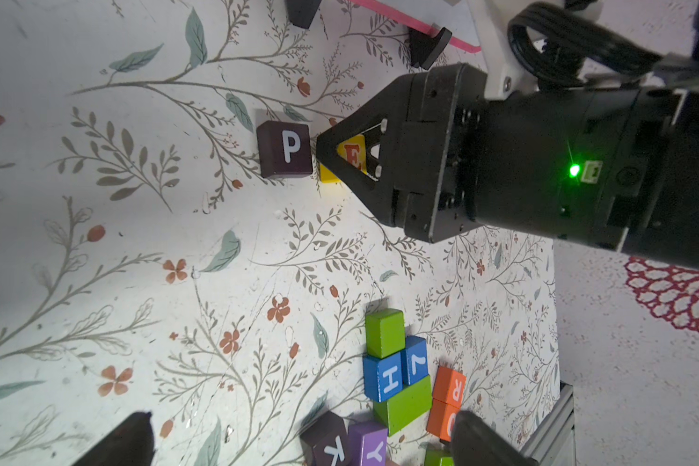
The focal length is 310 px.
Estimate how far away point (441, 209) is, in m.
0.139
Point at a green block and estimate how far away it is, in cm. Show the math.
Position in the image: (386, 333)
Opposite edges: (365, 335), (405, 331)
Size in pixels = √((405 - 365)² + (335 - 331)²) = 40 px
Physical size ≈ 3.4 cm
Distance from the camera = focal length · physical size / size in pixels = 310 · 3.4 / 40 = 26.4 cm
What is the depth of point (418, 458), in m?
0.297
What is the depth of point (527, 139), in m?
0.124
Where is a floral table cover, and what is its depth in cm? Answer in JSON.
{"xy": [108, 277], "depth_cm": 15.0}
